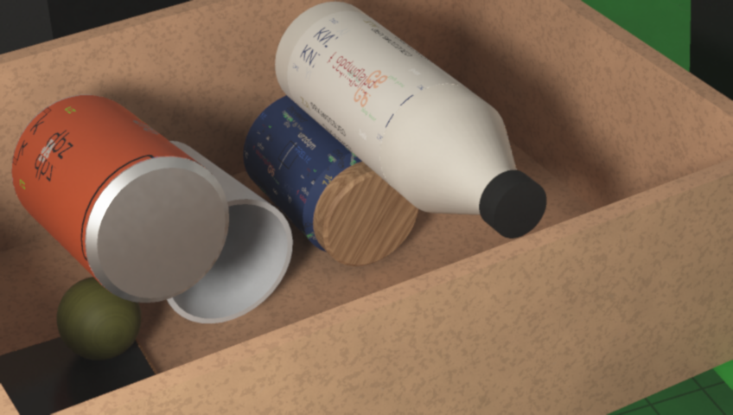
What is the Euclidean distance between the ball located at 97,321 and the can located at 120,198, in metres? 0.087 m
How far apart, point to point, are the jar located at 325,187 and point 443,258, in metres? 0.083 m
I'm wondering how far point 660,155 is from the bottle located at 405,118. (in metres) 0.157 m
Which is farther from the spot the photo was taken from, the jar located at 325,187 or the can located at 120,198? the jar
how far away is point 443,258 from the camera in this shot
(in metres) 0.932 m
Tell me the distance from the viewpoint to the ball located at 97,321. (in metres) 0.829 m
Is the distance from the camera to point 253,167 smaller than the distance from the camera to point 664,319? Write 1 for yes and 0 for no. 0
